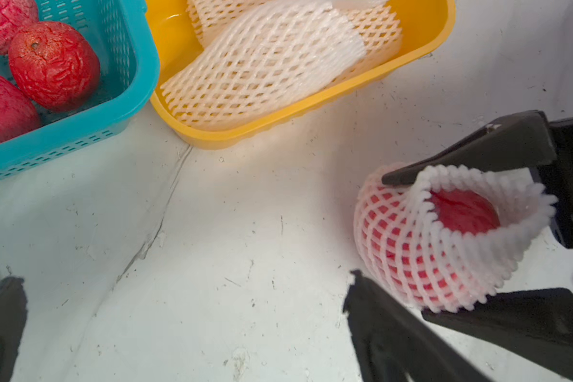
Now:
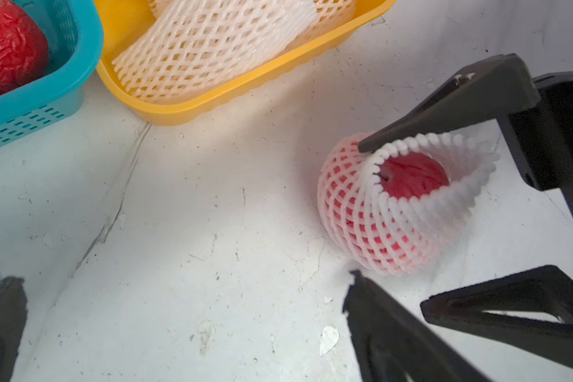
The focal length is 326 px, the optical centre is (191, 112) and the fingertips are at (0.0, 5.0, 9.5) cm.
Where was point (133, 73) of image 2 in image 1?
[180, 99]
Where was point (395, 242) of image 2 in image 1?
[443, 278]
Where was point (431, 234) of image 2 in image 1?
[482, 274]
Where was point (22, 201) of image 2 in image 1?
[70, 212]
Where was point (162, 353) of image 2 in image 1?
[196, 375]
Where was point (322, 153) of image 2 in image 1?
[360, 184]
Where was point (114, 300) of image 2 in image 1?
[151, 316]
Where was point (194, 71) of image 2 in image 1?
[240, 100]
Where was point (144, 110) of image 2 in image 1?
[189, 134]
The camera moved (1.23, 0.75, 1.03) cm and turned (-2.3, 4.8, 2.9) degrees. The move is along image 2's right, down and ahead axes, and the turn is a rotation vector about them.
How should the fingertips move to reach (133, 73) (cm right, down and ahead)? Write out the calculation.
In image 1: (180, 99)
Lens distortion: small
With the camera's turn undone = (180, 99) rotated by (2.3, -4.8, -2.9) degrees = (151, 87)
Shift in x = 151 - 133 = 18 px
Pixels from centre = 151 - 191 = -40 px
Depth = (focal length * move right - pixels from centre * move ahead) / shift = (326 * 1.23 - (-40) * 1.03) / 18 = (400.98 - (-41.2)) / 18 = 442.18 / 18 = 24.6 cm
Right of the camera ~ -4.3 cm
Down from the camera ~ -2.7 cm
Offset = (right, down, depth) - fingertips = (-4.3, -2.7, 24.6) - (0.0, 5.0, 9.5) = (-4.3, -7.7, 15.1) cm
Between the fingers? no
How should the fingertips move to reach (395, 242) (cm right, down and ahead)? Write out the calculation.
In image 1: (443, 278)
Lens distortion: small
With the camera's turn undone = (443, 278) rotated by (2.3, -4.8, -2.9) degrees = (405, 242)
Shift in x = 405 - 395 = 10 px
Pixels from centre = 405 - 191 = 214 px
Depth = (focal length * move right - pixels from centre * move ahead) / shift = (326 * 1.23 - 214 * 1.03) / 10 = (400.98 - 220.42) / 10 = 180.56 / 10 = 18.1 cm
Right of the camera ~ 11.4 cm
Down from the camera ~ 6.8 cm
Offset = (right, down, depth) - fingertips = (11.4, 6.8, 18.1) - (0.0, 5.0, 9.5) = (11.4, 1.8, 8.6) cm
Between the fingers? no
